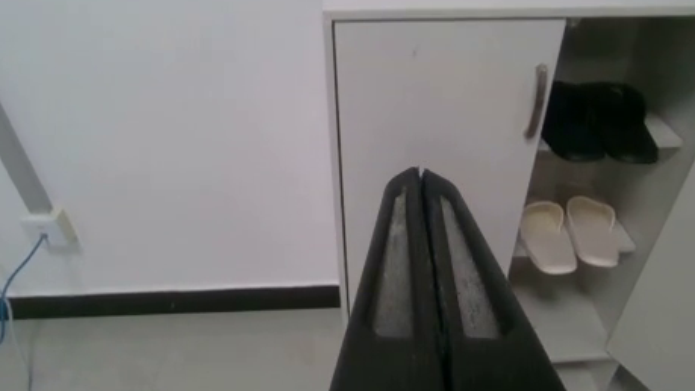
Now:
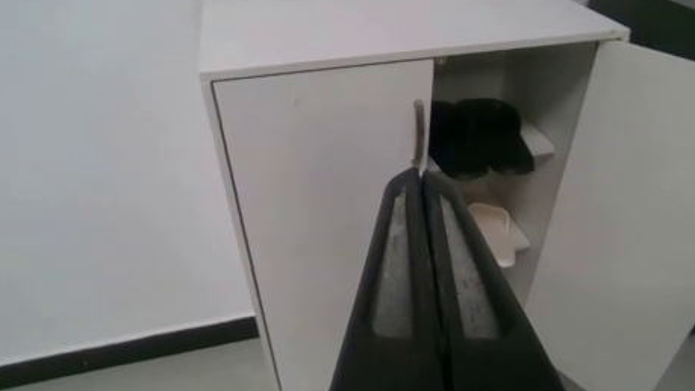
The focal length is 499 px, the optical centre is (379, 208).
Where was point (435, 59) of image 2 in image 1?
[567, 20]
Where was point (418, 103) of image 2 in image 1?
[541, 69]
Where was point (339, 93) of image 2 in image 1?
[460, 47]
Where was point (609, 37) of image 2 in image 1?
out of view
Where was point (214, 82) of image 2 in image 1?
[335, 22]
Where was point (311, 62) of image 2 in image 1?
[436, 10]
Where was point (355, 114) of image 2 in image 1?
[473, 72]
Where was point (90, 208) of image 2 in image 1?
[197, 155]
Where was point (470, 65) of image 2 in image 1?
[594, 47]
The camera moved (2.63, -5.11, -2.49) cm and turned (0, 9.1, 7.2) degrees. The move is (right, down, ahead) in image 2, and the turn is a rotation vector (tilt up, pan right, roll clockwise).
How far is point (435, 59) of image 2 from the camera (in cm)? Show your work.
In image 1: (567, 20)
Lens distortion: small
Corrected for the turn = (567, 20) rotated by (0, -9.1, -7.2) degrees = (458, 11)
Disparity in y = 11 - 59 = -48 px
Pixels from centre = 11 - 208 = -197 px
Depth = (focal length * move down - pixels from centre * move ahead) / disparity = (499 * (-5.11) - (-197) * (-2.49)) / (-48) = (-2549.89 - 490.53) / (-48) = -3040.42 / (-48) = 63.3 cm
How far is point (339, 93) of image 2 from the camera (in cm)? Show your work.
In image 1: (460, 47)
Lens distortion: small
Corrected for the turn = (460, 47) rotated by (0, -9.1, -7.2) degrees = (360, 45)
Disparity in y = 45 - 93 = -48 px
Pixels from centre = 45 - 208 = -163 px
Depth = (focal length * move down - pixels from centre * move ahead) / disparity = (499 * (-5.11) - (-163) * (-2.49)) / (-48) = (-2549.89 - 405.87) / (-48) = -2955.76 / (-48) = 61.6 cm
